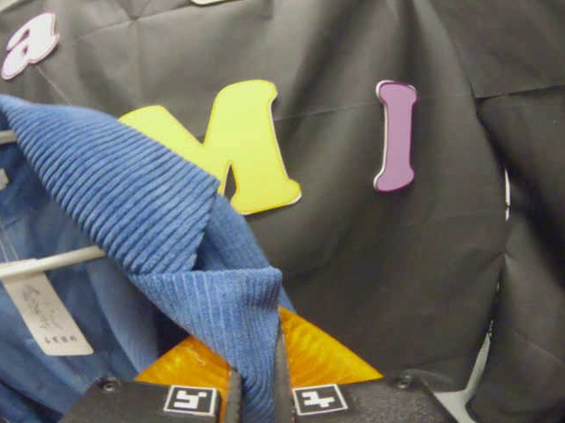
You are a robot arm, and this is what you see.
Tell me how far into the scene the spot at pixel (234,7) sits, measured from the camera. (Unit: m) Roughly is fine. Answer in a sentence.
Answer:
The spot at pixel (234,7) appears at a camera distance of 0.48 m.
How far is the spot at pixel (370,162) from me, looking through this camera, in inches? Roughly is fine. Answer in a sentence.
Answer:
The estimated depth of the spot at pixel (370,162) from the camera is 23 in.
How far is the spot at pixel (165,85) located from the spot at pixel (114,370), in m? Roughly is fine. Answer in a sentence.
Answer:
Measured in 3D, the distance from the spot at pixel (165,85) to the spot at pixel (114,370) is 0.55 m.
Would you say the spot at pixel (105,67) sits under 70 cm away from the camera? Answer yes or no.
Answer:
yes
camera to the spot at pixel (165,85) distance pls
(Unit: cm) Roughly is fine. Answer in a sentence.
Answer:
The depth of the spot at pixel (165,85) is 48 cm.
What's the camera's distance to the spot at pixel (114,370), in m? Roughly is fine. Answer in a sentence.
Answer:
The z-distance from the camera to the spot at pixel (114,370) is 0.14 m.
